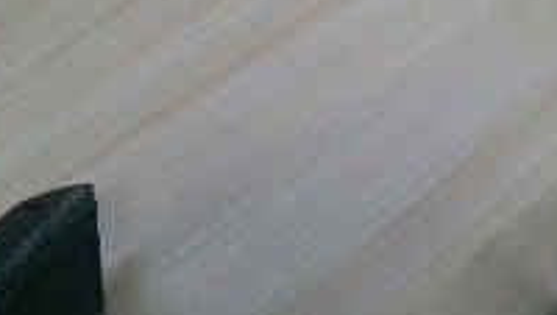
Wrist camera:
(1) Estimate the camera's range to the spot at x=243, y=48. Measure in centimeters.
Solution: 13.1 cm
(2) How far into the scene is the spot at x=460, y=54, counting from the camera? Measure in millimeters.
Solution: 130 mm
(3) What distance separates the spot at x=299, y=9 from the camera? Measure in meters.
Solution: 0.137 m
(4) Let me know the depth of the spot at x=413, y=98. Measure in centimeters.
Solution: 12.4 cm
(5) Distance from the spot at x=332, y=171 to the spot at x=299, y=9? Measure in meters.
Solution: 0.042 m
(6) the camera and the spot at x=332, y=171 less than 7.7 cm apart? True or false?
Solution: false
